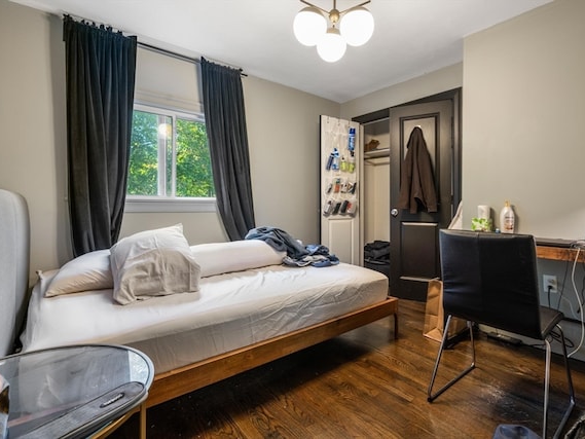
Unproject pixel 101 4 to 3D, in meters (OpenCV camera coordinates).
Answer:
(-1.38, -1.56, 2.22)

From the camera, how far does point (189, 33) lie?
2.56 metres

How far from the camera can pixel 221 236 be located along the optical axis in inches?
124

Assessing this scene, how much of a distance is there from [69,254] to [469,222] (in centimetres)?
332

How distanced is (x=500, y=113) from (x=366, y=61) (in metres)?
1.34

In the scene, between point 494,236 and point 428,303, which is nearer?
point 494,236

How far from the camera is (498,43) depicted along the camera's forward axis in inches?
90.5

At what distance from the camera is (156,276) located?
1.67 meters

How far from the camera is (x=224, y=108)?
3.04 m

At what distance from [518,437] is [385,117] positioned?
11.0 ft

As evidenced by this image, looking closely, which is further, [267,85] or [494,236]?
[267,85]

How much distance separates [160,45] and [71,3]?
2.20ft

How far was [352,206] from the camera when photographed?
387cm

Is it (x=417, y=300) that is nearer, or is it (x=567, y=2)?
(x=567, y=2)

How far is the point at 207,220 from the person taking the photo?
3079 mm

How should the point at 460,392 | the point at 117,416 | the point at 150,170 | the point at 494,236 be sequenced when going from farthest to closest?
the point at 150,170, the point at 460,392, the point at 494,236, the point at 117,416

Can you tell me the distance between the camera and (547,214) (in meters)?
2.07

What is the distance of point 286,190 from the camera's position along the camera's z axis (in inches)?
142

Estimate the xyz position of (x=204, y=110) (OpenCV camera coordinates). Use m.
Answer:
(-0.87, -1.08, 2.98)

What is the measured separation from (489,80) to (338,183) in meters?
1.86

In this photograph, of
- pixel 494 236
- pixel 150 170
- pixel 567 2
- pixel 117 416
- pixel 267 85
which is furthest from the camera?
pixel 267 85

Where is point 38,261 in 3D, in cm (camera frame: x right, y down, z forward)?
(-189, 31, 231)

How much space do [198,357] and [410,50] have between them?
3.02 metres
